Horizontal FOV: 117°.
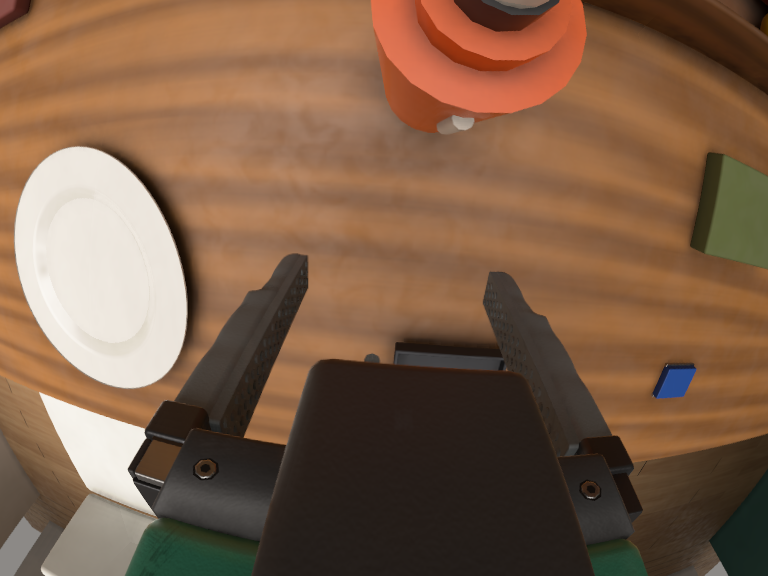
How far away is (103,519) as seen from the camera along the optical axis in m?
0.853

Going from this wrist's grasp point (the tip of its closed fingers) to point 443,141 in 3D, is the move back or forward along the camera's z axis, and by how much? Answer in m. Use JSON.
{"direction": "forward", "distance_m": 0.093}

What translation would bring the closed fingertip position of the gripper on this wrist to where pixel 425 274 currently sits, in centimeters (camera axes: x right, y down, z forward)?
(2.7, -0.7, 13.1)

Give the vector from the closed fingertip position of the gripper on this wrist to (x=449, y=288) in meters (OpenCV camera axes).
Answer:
(0.047, 0.004, 0.135)

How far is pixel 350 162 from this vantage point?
0.269m

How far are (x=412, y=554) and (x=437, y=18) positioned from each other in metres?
0.104

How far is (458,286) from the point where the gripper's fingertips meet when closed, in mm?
145

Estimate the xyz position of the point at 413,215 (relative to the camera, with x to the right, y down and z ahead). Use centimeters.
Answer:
(2.3, -5.5, 28.3)

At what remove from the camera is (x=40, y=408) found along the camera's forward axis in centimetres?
144.2

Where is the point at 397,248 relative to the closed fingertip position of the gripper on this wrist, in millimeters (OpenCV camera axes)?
(4, -27, 124)

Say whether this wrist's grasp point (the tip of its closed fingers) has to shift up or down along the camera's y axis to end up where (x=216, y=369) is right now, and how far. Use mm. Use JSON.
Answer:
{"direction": "down", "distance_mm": 25}

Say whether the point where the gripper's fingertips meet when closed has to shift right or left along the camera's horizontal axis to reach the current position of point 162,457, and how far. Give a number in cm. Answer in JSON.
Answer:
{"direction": "left", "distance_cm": 5.1}

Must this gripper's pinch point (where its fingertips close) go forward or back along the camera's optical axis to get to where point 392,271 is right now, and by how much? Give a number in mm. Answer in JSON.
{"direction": "forward", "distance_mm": 131}

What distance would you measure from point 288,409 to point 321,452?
348 millimetres

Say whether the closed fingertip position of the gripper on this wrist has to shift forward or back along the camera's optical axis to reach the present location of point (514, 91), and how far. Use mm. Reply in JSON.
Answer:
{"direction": "back", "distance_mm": 72}

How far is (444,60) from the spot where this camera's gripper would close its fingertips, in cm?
9.7

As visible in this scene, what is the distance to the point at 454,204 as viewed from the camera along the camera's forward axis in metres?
0.279

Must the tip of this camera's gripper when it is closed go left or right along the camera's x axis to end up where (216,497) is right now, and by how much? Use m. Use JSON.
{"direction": "left", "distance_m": 0.033}

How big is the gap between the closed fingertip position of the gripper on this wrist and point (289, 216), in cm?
15.1

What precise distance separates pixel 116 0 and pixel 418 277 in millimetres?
385
